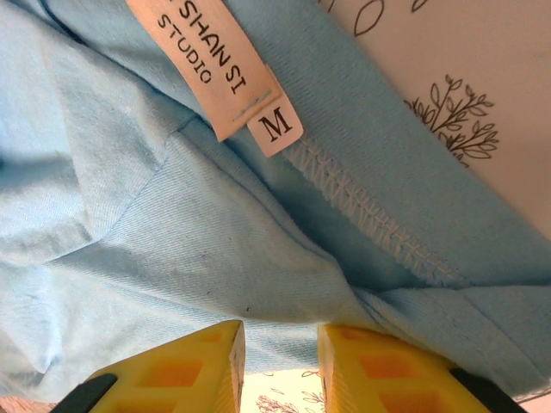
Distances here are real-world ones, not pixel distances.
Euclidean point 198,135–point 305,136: 1.2 in
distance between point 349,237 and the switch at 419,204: Not in the image
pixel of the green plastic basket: Not in the image
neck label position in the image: 219,73
